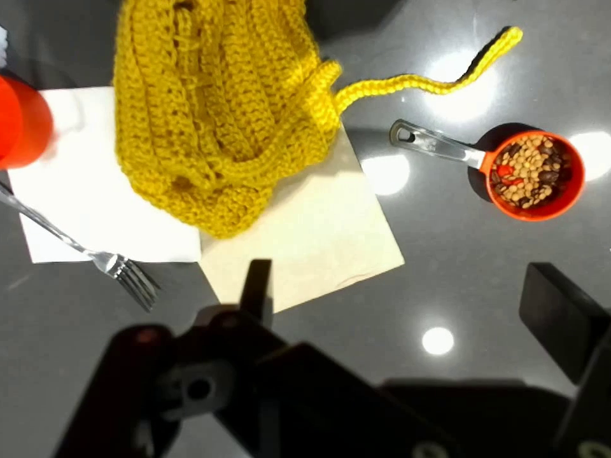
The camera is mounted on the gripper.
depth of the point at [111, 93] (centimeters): 37
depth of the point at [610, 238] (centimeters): 37
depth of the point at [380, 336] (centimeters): 42
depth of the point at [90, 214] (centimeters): 41
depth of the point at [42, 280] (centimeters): 45
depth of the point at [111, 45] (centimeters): 36
